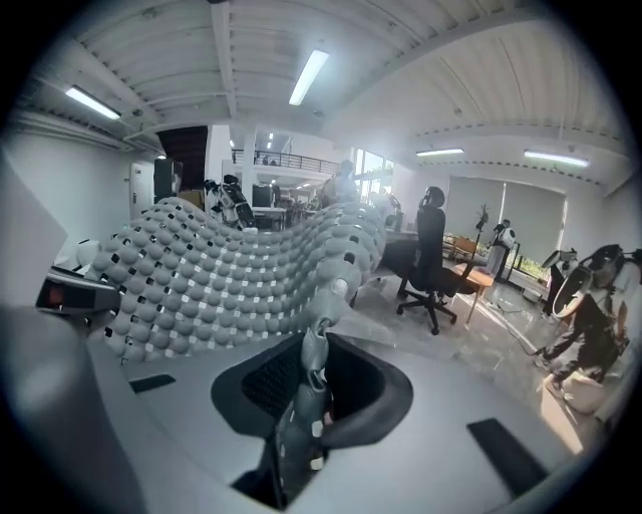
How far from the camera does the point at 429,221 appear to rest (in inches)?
38.75

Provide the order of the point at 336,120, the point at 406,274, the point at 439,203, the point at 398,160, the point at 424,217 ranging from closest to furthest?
1. the point at 439,203
2. the point at 424,217
3. the point at 406,274
4. the point at 336,120
5. the point at 398,160

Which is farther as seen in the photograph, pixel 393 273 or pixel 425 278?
pixel 393 273

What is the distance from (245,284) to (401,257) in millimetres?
1764

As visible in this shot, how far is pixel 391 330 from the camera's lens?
1.11m

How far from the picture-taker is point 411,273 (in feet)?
4.20

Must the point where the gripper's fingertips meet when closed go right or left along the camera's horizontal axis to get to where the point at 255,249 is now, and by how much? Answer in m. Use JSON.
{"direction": "left", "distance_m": 0.077}

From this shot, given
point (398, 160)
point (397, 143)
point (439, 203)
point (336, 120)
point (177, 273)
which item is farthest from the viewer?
point (398, 160)

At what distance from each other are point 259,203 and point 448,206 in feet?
17.96

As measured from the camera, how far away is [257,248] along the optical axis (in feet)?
0.65

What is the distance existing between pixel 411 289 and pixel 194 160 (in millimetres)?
5354

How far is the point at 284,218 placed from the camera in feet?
10.78

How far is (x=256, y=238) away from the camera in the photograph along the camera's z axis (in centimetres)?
20.3

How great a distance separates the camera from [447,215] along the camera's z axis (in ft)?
12.55

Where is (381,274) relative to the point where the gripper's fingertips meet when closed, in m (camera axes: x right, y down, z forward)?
(0.754, 0.121, 1.563)

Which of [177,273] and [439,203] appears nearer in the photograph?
[177,273]

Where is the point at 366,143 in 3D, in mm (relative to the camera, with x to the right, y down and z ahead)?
(1339, -3153, 3399)

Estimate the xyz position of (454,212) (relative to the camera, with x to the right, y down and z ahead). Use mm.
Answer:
(4220, -1448, 3583)

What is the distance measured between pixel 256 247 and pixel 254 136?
357.5 centimetres

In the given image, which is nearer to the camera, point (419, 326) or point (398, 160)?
point (419, 326)

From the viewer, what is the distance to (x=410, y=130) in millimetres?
2330

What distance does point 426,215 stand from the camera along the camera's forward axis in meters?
1.02

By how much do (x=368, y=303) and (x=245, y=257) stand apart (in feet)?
4.89

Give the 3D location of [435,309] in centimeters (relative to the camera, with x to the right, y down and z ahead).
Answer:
(130.7, 55.2, 137.3)

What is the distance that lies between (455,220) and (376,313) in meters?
4.66

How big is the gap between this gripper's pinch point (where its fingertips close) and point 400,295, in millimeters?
1899

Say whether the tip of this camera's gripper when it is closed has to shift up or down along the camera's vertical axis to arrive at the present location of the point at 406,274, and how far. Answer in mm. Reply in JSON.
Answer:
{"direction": "down", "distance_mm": 117}
